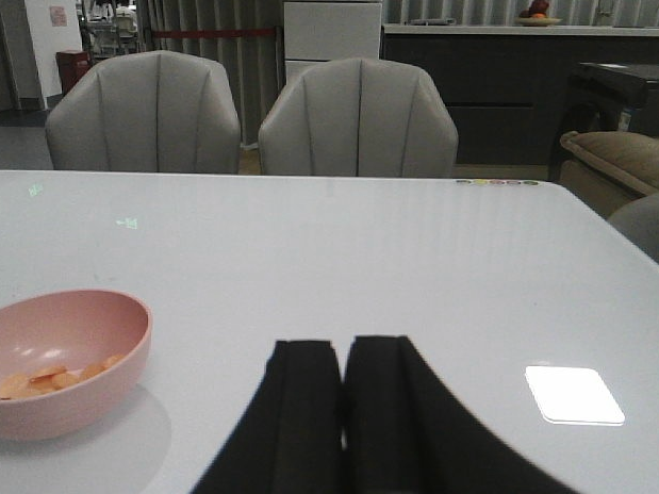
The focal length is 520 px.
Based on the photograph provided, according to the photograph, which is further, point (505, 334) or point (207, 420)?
point (505, 334)

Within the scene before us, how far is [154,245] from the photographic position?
0.648 m

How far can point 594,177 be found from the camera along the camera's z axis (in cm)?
149.0

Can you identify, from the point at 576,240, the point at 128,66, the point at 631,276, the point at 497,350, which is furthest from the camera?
the point at 128,66

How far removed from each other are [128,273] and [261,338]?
20.3 centimetres

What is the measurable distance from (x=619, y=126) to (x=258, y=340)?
1677mm

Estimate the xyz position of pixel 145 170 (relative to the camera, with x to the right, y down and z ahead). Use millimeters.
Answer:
(-500, -207, 1424)

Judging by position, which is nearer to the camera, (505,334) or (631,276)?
(505,334)

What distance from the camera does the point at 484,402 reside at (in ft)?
1.293

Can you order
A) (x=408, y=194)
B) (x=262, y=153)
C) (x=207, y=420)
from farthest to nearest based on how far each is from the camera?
1. (x=262, y=153)
2. (x=408, y=194)
3. (x=207, y=420)

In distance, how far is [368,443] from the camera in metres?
0.086

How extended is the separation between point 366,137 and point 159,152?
22.24 inches

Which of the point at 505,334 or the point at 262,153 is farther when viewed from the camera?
the point at 262,153

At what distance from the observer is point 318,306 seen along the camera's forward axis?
519mm

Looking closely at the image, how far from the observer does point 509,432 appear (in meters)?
0.367

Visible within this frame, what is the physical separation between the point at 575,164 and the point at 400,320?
1.329 metres

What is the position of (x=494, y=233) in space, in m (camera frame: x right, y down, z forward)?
(0.218, -0.018, 0.693)

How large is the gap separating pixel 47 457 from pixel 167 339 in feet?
0.452

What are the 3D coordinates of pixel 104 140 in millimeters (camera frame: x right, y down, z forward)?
(-590, -281, 1382)

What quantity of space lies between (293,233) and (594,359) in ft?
1.237

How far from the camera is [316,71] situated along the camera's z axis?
4.343 ft

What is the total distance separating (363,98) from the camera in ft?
4.394

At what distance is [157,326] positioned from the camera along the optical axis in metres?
0.480
